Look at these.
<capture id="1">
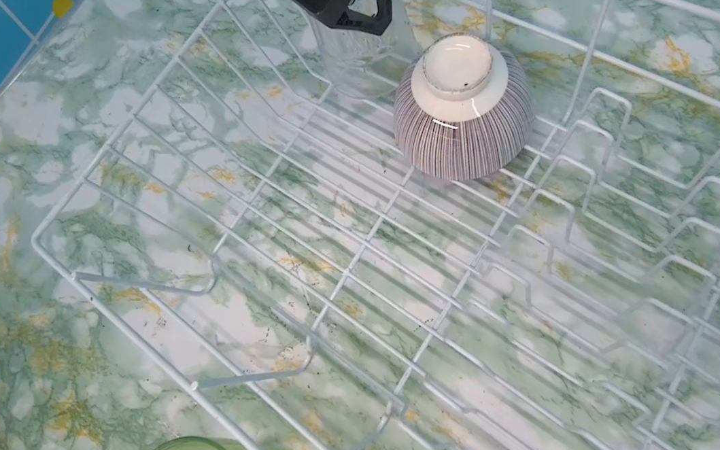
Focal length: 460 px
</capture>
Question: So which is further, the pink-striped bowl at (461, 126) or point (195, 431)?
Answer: point (195, 431)

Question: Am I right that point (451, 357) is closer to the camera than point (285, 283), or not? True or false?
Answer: true

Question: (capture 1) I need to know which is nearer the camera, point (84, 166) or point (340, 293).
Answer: point (340, 293)

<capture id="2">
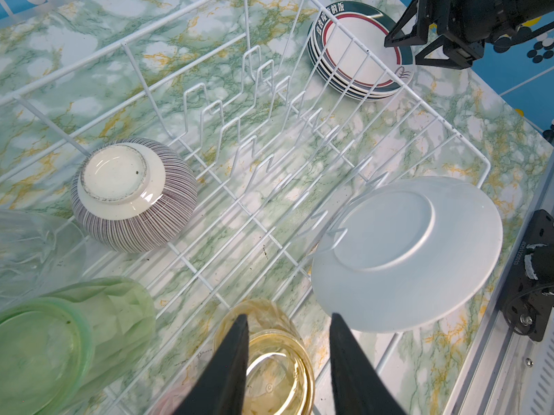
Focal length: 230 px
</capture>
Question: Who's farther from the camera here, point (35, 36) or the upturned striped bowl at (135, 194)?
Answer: point (35, 36)

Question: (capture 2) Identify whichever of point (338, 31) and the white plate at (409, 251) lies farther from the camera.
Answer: point (338, 31)

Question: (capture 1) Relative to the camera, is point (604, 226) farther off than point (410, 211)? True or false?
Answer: false

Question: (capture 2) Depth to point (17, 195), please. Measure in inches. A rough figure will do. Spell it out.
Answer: ten inches

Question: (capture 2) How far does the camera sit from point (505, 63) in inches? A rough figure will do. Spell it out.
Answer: seventeen inches

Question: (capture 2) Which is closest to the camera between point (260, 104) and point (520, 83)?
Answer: point (260, 104)

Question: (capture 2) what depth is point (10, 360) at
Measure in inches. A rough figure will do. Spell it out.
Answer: six inches

